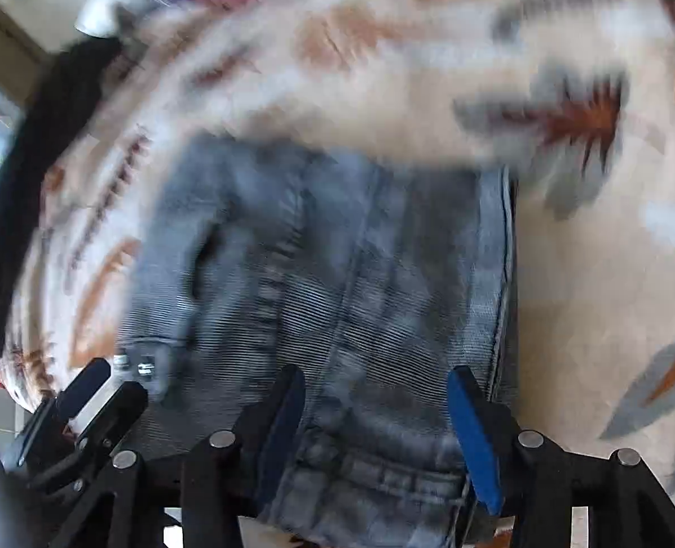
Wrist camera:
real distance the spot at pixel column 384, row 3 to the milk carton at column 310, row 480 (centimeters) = no milk carton visible
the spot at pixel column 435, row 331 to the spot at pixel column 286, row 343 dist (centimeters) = 6.0
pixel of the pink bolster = not in view
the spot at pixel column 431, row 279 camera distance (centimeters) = 13.7
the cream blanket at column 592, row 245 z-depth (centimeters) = 14.8
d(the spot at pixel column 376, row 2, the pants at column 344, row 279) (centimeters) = 35.3
